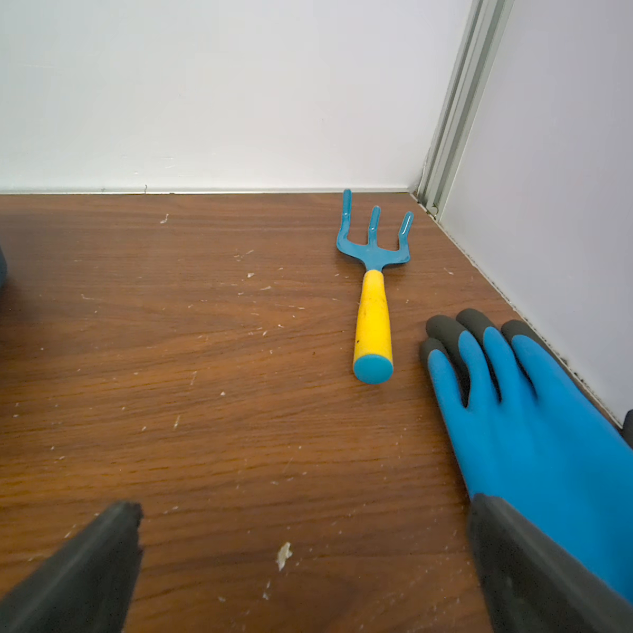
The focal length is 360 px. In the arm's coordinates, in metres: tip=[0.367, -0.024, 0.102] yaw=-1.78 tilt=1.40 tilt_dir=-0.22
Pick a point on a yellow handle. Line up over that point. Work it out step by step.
Yellow handle: at (372, 350)
Going straight down, the gripper lands at: (293, 631)
Gap right in the image ≈ 0.049 m
Gap up in the image ≈ 0.129 m
Image right, in the arm's axes = (cos(yaw), sin(yaw)) = (cos(-1.78), sin(-1.78)) = (-0.208, -0.978)
Image up, in the arm's axes = (-sin(yaw), cos(yaw)) = (0.978, -0.208)
Move = gap right × image right + gap up × image up = 0.049 × (-0.208, -0.978) + 0.129 × (0.978, -0.208) = (0.116, -0.075) m
Target = tip + move = (0.367, -0.024) + (0.116, -0.075) = (0.483, -0.099) m
Distance to move = √(0.116² + (-0.075)²) = 0.138 m
Lined up already (within 0.02 m)? 0.138 ≥ 0.02, so no
